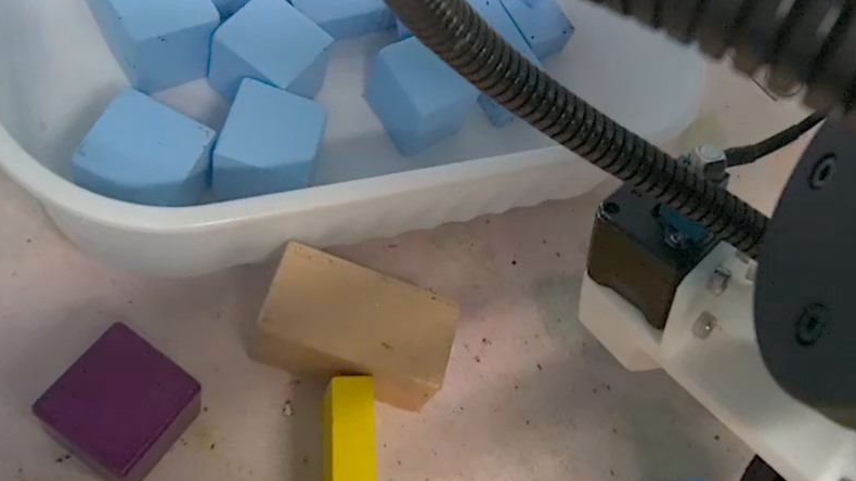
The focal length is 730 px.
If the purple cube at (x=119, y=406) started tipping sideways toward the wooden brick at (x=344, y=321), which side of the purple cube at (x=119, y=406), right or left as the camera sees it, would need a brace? right
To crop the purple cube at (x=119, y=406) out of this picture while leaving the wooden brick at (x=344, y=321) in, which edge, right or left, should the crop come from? left
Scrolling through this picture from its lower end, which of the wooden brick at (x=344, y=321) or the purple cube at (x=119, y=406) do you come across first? the purple cube
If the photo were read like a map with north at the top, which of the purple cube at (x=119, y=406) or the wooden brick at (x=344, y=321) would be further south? the purple cube
